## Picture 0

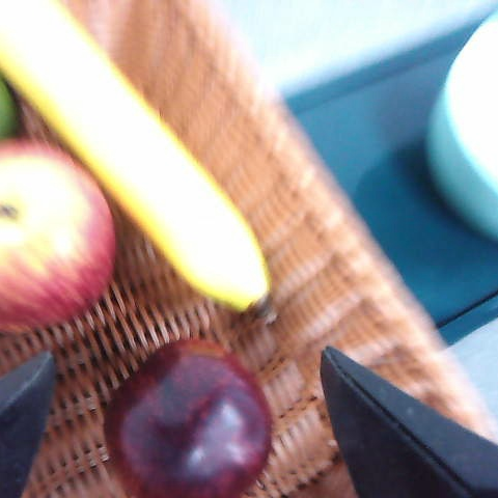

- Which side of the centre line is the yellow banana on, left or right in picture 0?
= left
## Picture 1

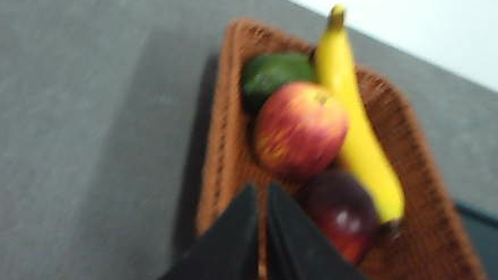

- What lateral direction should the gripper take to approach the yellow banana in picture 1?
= right
